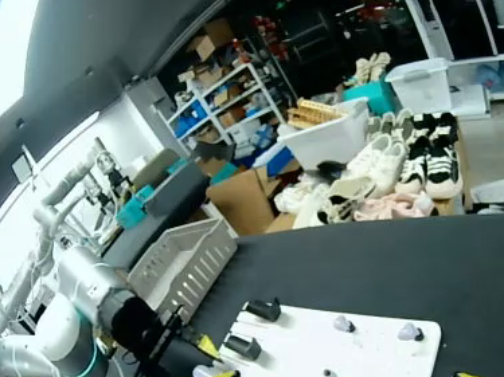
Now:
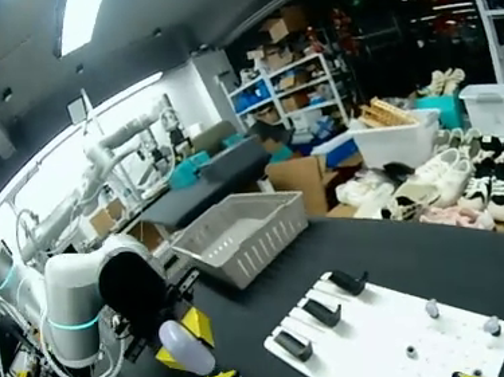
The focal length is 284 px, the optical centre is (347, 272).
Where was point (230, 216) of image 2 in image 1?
[171, 251]
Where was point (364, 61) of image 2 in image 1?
[294, 62]
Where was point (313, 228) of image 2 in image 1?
[242, 251]
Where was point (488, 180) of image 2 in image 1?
[423, 159]
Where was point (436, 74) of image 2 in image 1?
[360, 62]
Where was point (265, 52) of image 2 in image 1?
[195, 72]
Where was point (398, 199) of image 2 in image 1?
[331, 198]
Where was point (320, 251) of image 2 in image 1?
[246, 276]
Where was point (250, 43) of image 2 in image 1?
[180, 65]
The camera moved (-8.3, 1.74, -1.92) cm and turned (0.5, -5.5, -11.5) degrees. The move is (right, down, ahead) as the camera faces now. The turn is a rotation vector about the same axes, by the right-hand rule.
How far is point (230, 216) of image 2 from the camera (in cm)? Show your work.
In image 1: (171, 251)
Lens distortion: too large to triangulate
Depth by eye ≈ 79.1 cm
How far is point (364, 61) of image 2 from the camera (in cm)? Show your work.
In image 1: (294, 62)
Lens distortion: too large to triangulate
Depth by eye ≈ 303.2 cm
